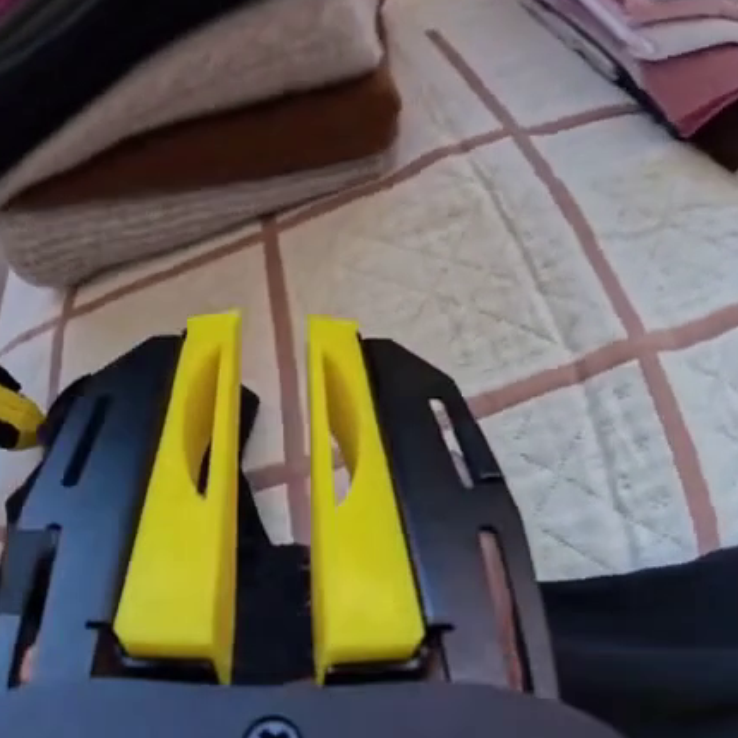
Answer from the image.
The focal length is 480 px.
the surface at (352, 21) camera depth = 240 millimeters
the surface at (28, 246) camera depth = 314 millimeters
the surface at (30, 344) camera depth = 362 millimeters
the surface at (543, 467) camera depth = 217 millimeters
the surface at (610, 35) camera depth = 265 millimeters
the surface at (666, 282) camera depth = 238 millimeters
